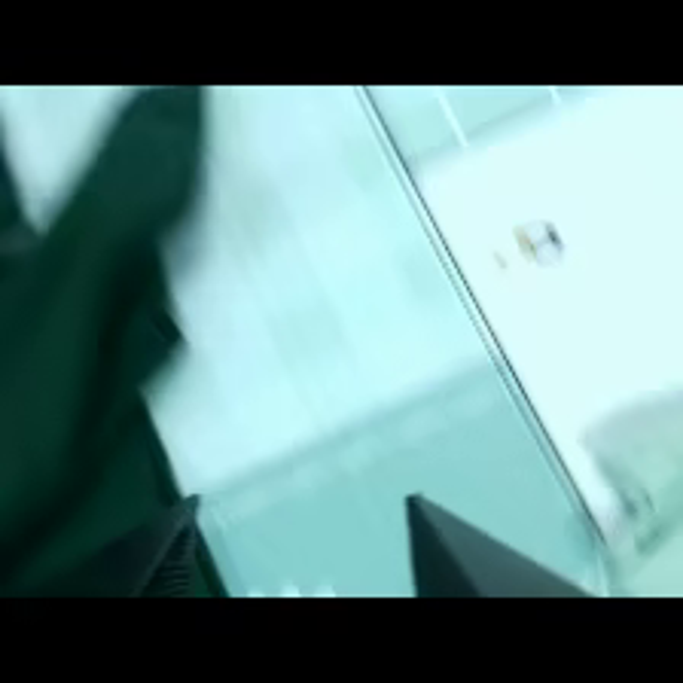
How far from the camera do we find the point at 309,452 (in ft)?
1.345

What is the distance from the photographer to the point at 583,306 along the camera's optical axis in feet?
1.217

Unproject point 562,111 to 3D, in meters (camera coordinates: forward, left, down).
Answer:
(0.374, -0.142, -0.143)

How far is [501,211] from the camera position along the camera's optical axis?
1.253 ft

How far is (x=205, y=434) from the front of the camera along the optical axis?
429 mm

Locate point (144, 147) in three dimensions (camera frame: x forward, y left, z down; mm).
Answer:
(428, 93, -142)

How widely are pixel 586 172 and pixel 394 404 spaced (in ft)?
0.524

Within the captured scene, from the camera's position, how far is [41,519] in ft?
1.394

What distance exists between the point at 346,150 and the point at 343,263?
6.5 cm

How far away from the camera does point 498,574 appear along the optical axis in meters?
0.142

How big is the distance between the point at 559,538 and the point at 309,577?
141 mm

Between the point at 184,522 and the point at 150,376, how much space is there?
0.273 meters

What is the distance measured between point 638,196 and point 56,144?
34.9 cm

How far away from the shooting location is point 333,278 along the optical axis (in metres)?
0.409

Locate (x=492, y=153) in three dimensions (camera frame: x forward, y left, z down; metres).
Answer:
(0.384, -0.108, -0.124)

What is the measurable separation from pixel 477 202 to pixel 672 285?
10.8cm

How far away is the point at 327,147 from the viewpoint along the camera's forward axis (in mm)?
409

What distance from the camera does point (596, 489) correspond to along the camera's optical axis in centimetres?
36.7
